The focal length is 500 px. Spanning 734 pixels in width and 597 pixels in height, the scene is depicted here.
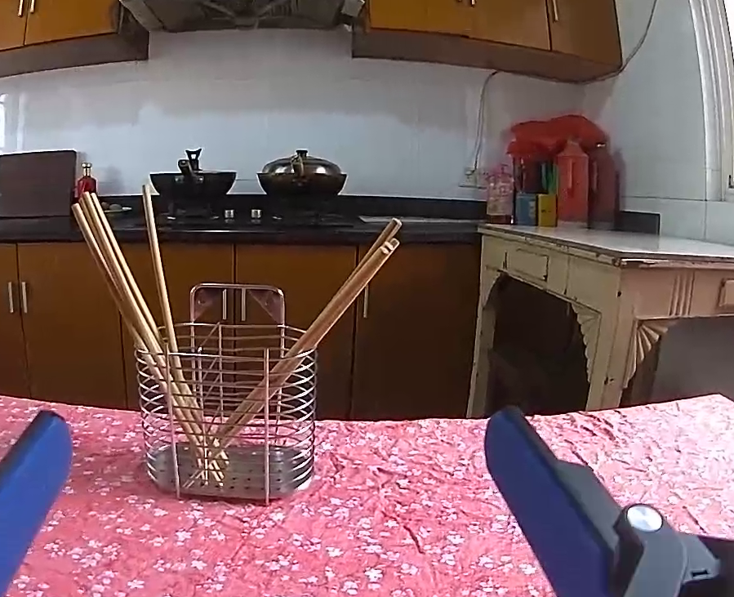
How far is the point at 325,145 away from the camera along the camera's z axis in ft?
6.509

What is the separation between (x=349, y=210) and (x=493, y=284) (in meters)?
0.810

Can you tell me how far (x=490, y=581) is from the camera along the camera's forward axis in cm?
30.0

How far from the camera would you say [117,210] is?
1754mm

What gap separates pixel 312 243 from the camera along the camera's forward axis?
1.501m

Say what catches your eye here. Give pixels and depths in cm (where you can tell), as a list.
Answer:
- wire metal utensil holder [228,407]
- red floral cloth [364,561]: 31.9 cm

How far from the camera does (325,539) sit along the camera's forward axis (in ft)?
1.122

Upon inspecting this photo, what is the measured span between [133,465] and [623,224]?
1989 mm

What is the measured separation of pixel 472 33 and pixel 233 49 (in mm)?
970

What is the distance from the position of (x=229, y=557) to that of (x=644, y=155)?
6.558 ft

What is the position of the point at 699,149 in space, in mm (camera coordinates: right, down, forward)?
(1179, -481, 1407)

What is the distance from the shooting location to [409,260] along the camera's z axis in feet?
5.106

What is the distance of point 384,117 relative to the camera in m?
2.000

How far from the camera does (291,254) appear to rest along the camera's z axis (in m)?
1.496

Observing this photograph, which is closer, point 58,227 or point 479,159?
point 58,227

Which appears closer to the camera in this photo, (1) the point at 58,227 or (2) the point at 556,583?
(2) the point at 556,583

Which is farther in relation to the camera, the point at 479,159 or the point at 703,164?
the point at 479,159

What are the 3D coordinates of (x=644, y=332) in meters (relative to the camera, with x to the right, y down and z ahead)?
(0.523, 0.067, 0.835)
